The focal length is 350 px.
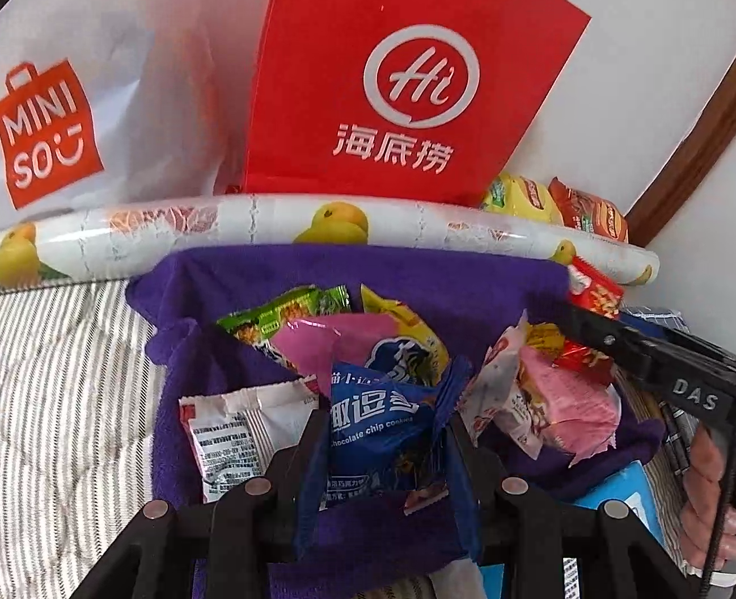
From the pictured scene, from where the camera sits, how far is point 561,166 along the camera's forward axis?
44.4 centimetres

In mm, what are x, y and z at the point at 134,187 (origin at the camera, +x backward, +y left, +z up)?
(-192, 161, 81)

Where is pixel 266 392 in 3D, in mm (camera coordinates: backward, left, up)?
(-144, 45, -40)

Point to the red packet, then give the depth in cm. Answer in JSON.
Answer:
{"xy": [595, 295], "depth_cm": 17.4}

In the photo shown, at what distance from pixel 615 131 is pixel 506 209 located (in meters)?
0.277

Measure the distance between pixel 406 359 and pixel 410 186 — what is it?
183mm

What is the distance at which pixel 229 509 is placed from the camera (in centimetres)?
6.2

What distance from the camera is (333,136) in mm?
241

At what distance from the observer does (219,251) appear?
0.695 ft

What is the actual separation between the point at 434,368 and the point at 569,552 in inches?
4.51

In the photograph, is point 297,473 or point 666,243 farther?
point 666,243

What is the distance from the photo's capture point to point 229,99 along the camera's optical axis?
0.269 meters

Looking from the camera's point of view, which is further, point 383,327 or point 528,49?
point 528,49

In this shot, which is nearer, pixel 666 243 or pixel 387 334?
pixel 387 334

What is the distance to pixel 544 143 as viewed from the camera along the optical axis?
15.97 inches

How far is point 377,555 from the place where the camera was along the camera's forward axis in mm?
138

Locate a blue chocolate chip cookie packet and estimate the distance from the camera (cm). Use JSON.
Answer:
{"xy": [377, 420], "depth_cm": 10.7}

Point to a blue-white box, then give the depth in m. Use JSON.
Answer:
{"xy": [630, 479], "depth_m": 0.154}

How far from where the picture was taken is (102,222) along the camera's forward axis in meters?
0.178

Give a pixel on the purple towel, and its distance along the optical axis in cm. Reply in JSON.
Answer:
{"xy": [448, 289], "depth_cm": 28.0}

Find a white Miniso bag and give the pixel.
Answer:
(51, 125)

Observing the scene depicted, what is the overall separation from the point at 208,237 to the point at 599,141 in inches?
21.15
